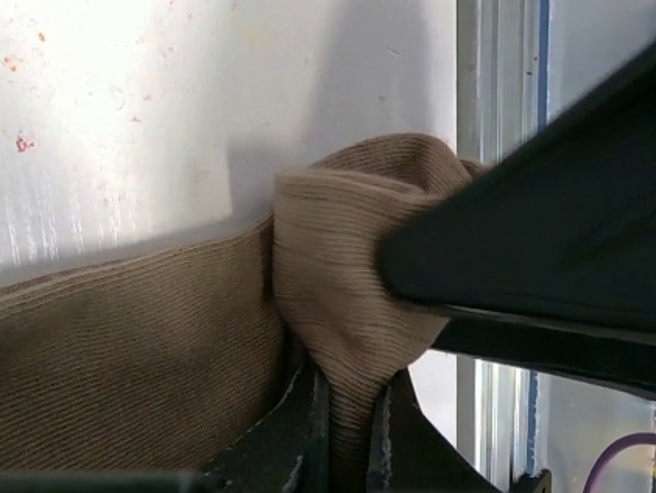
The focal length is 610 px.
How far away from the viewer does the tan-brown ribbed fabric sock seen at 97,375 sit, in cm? 11.0
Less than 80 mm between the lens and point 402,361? no
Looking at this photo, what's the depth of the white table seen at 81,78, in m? 0.111
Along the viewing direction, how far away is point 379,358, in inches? 4.8
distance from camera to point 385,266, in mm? 120
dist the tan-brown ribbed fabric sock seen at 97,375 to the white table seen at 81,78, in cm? 5.1
